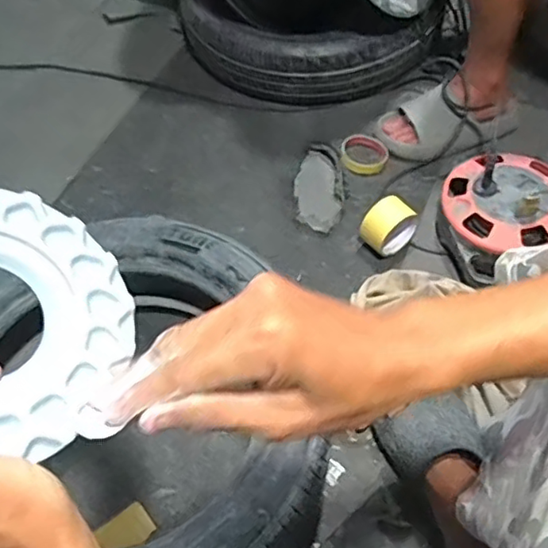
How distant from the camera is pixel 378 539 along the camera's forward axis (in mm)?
756

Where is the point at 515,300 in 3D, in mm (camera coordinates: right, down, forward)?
(127, 14, 320)

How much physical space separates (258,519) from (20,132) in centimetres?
92.6

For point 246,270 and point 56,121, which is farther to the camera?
point 56,121

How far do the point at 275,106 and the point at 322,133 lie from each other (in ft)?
0.35

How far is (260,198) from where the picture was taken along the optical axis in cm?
104.7

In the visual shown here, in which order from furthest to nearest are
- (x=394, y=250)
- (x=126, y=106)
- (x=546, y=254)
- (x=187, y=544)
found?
(x=126, y=106), (x=394, y=250), (x=187, y=544), (x=546, y=254)

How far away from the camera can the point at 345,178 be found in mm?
1101

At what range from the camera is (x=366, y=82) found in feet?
3.87

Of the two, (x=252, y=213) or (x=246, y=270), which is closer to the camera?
(x=246, y=270)

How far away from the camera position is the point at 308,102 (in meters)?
1.19

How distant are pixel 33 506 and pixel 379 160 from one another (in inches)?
37.36

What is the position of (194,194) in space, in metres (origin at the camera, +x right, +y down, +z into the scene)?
(-0.137, -0.136, 1.055)

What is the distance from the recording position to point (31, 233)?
14.38 inches

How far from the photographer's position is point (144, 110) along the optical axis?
4.038ft

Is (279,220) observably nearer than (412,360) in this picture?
No

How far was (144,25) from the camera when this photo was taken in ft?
4.46

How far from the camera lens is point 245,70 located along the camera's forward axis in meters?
1.17

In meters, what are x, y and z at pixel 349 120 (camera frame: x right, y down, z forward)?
(0.151, -0.307, 1.219)

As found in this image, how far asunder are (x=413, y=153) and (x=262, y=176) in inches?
10.97

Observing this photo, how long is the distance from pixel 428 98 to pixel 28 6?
97.4cm

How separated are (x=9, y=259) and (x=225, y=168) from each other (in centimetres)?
75.9

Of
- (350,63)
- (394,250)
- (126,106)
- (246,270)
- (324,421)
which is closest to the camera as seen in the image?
(324,421)
